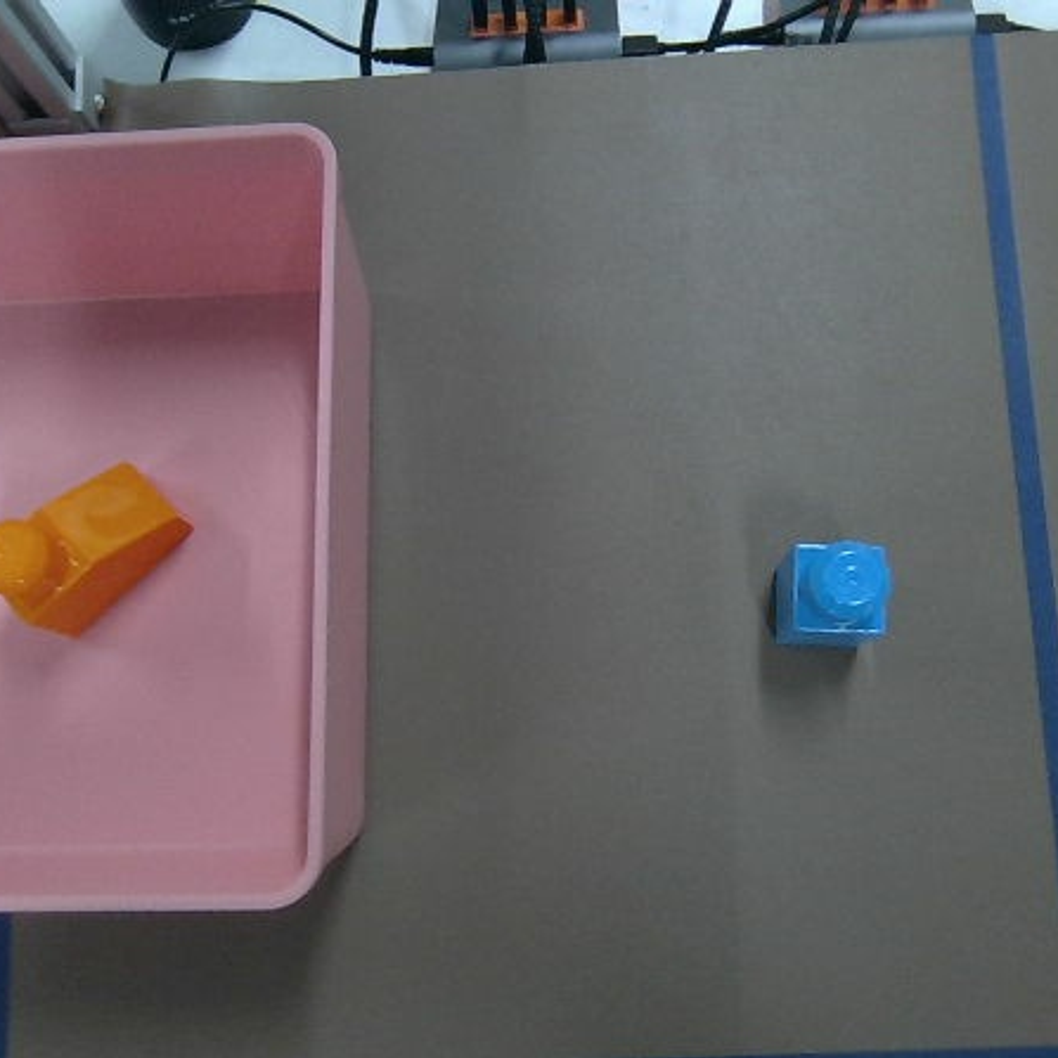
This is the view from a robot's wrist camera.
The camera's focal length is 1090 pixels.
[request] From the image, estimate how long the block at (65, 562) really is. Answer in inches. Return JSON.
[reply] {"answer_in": 2.6}
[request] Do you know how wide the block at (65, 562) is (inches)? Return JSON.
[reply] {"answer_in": 1.7}
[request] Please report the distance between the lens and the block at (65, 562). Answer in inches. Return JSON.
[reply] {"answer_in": 15.2}
